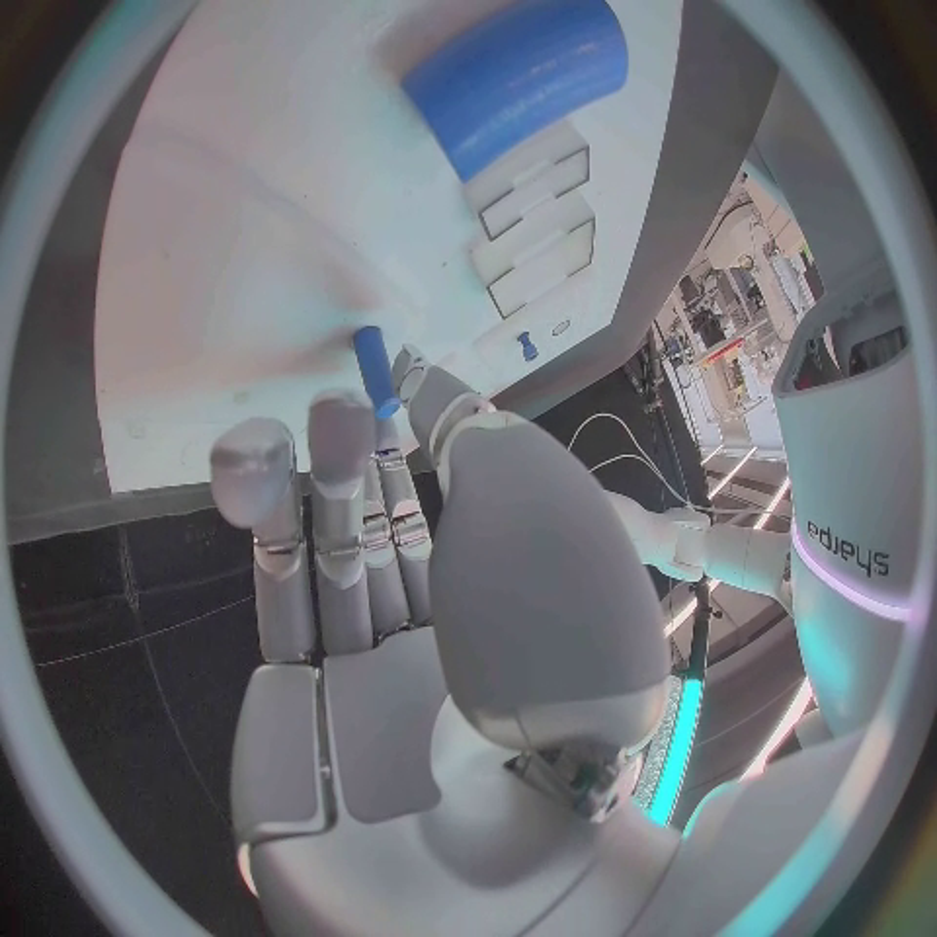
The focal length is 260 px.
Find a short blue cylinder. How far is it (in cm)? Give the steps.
Location: (369, 342)
Opposite edges: (365, 329), (387, 416)
Span in pixels = sqrt((387 - 365)**2 + (416 - 329)**2) = 90 px
True span ~ 4.5 cm
Distance from the camera = focal length * true span / span in pixels = 260 * 4.5 / 90 = 13.0 cm
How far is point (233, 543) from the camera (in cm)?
54.6
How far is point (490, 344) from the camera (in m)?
0.222
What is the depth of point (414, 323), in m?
0.157
